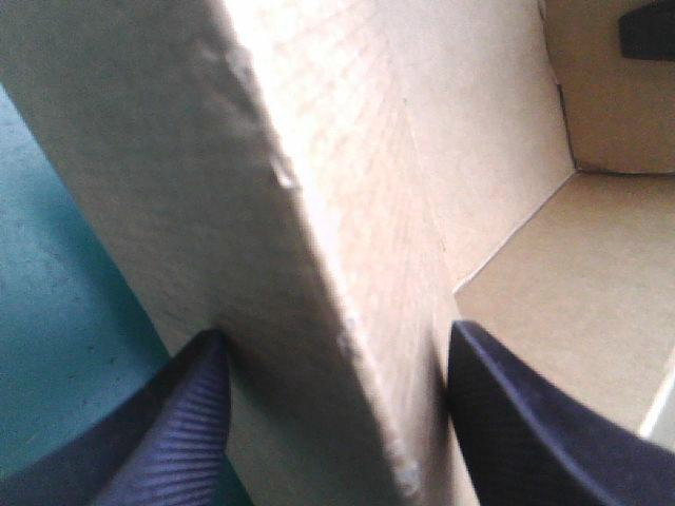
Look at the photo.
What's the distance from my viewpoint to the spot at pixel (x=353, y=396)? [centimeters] About 9.2 cm from the camera.
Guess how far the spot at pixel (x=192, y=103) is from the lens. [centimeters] Looks like 7.7 cm.
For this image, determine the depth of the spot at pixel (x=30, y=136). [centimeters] Somewhere near 23.2 cm.
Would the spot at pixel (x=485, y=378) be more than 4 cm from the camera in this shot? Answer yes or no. yes
